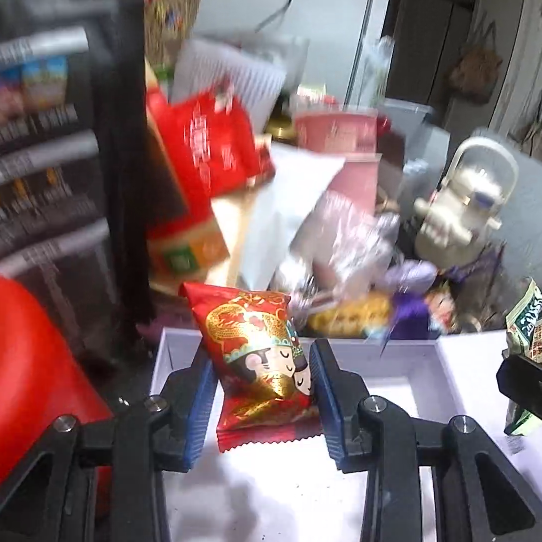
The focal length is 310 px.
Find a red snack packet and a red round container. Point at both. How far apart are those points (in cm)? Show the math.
Red snack packet: pixel (250, 339), depth ≈ 9.9 cm
Red round container: pixel (22, 370), depth ≈ 7.4 cm
Offset in the image plane ≈ 7.6 cm
Depth offset = 9.9 − 7.4 = 2.5 cm
Straight-line distance = √(offset in the image plane² + depth offset²) = √(7.6² + 2.5²) = 8.0 cm
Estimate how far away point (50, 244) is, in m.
0.134
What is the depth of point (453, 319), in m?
0.284
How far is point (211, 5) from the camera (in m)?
0.557
